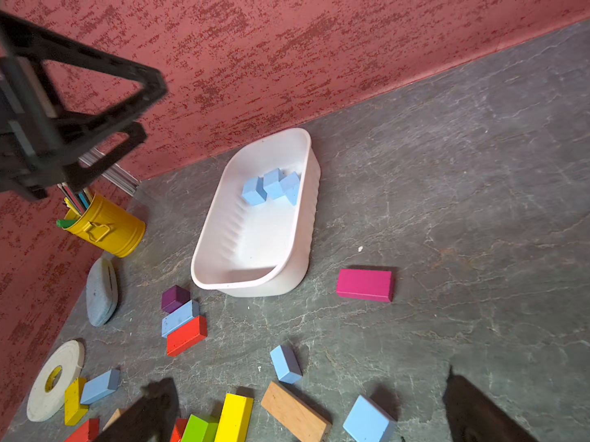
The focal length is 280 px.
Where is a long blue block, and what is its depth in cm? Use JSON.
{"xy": [180, 317], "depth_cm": 41.4}
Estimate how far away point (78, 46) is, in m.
0.151
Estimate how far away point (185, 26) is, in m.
0.445
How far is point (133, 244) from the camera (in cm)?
60.7
